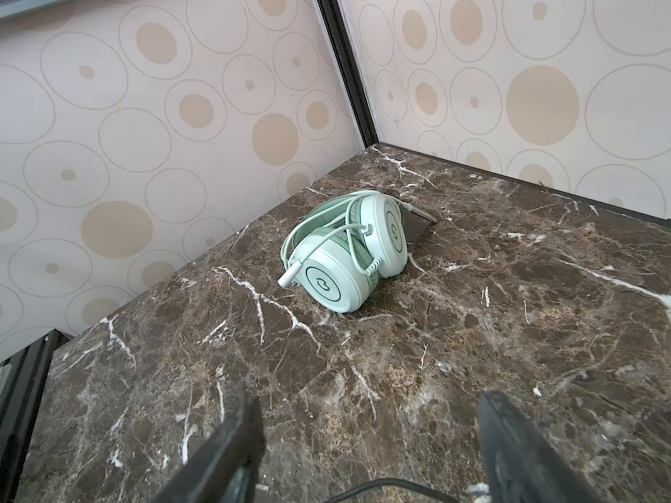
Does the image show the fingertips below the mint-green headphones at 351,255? Yes
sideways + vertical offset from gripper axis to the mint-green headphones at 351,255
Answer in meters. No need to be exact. Left by 0.02 meters, down by 0.10 meters
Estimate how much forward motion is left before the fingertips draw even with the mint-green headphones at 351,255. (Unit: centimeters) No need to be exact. 24 centimeters
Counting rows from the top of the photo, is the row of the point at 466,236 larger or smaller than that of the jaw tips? Smaller
